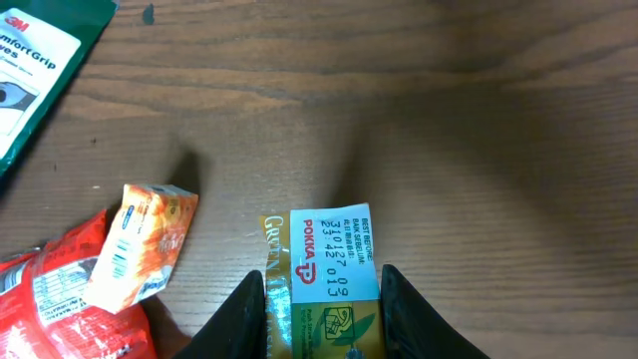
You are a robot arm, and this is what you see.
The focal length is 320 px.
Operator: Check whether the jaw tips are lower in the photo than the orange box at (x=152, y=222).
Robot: Yes
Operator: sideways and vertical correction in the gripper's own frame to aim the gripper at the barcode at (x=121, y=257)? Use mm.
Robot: Left: 111 mm and down: 46 mm
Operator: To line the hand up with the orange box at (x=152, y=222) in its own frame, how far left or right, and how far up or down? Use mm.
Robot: Left: 95 mm and down: 29 mm
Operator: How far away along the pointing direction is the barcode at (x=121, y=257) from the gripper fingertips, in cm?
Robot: 7.5 cm
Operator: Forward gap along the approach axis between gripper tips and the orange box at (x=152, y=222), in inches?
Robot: 3.4 in
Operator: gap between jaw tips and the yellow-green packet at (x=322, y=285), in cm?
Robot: 1.1 cm
